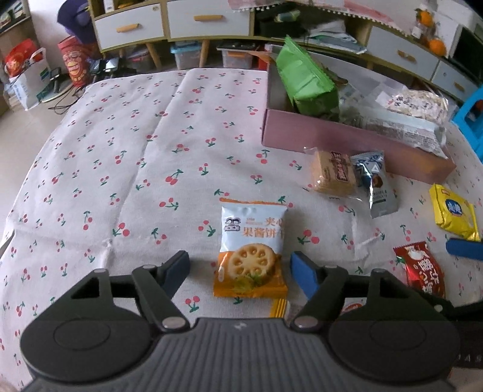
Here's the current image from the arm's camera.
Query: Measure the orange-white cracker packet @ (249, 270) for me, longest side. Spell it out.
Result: seven centimetres
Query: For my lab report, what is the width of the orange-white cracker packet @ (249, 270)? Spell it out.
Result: four centimetres
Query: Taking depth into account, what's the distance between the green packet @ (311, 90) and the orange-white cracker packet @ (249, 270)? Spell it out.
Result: thirteen centimetres
